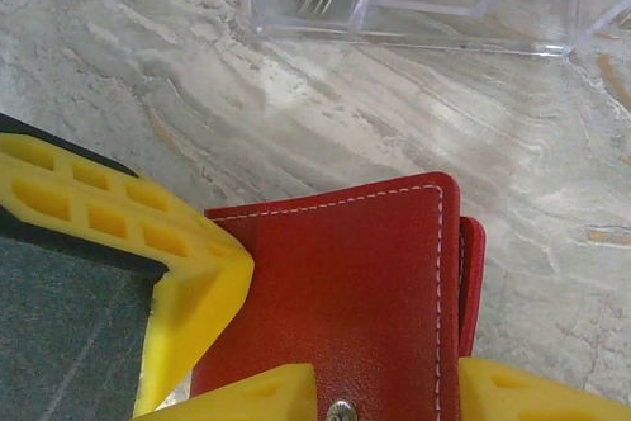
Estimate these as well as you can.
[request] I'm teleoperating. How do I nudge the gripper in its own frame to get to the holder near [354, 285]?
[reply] 0.7 cm to the left, 0.4 cm up and 2.6 cm forward from the fingertips.
